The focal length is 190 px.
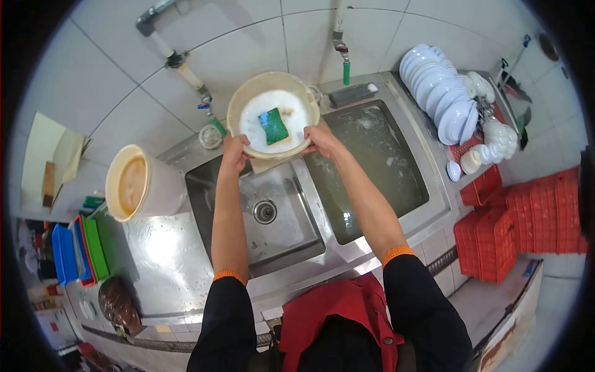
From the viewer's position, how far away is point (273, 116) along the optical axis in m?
0.511

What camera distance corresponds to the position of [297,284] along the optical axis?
0.578 metres

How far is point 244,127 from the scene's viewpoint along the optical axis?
522 millimetres

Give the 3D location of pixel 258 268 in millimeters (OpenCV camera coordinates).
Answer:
(-218, 377, 886)

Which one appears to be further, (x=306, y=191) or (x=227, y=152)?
(x=306, y=191)

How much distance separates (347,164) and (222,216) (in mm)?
288

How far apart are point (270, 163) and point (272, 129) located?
121 mm

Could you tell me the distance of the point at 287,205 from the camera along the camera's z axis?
3.074ft

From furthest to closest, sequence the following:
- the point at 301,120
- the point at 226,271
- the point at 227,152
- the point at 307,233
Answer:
the point at 307,233 → the point at 301,120 → the point at 227,152 → the point at 226,271

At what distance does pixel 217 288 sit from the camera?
0.991ft

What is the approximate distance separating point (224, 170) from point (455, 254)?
1.985 meters

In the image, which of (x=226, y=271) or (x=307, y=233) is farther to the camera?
(x=307, y=233)

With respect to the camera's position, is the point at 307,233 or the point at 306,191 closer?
the point at 306,191

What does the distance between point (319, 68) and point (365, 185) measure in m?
0.453

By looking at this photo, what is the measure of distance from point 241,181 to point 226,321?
769 mm

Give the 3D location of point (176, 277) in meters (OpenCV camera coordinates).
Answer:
(-0.506, 0.338, 0.589)

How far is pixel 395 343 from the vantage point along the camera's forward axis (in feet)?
0.567

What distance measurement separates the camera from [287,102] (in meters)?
0.527

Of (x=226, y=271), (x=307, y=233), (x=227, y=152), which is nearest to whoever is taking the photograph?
(x=226, y=271)

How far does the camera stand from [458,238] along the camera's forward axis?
1.284 metres

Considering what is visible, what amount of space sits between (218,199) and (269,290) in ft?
1.227

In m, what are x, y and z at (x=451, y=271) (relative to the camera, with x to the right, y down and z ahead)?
(1.426, 0.749, 1.289)

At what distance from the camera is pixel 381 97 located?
66.9 cm
